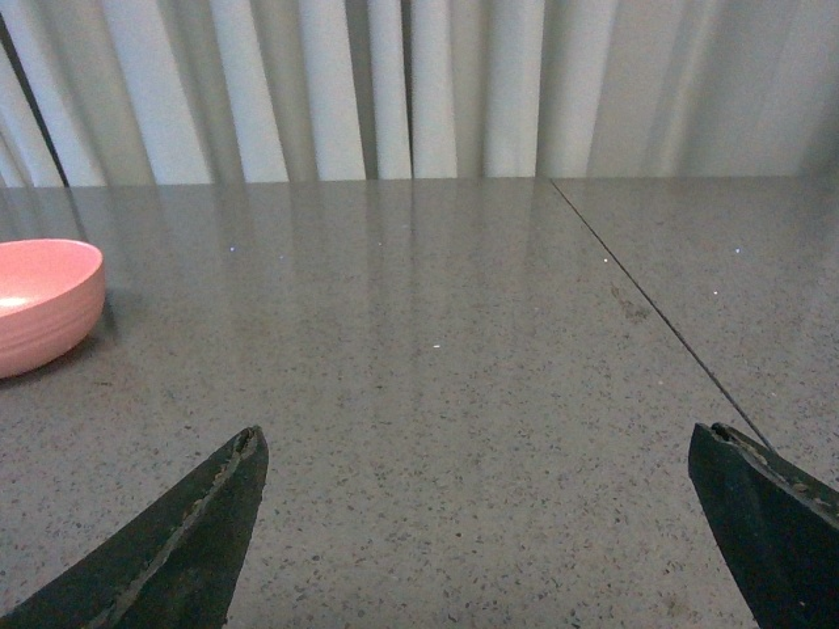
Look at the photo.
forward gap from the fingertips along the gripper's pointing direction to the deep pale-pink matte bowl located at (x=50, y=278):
28.3 cm.
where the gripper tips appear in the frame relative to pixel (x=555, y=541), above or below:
Above.
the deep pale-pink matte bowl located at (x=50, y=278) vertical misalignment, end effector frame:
10.1 cm down.
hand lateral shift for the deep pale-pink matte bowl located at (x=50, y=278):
29.2 cm left.
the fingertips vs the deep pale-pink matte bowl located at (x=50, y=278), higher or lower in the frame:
Lower.
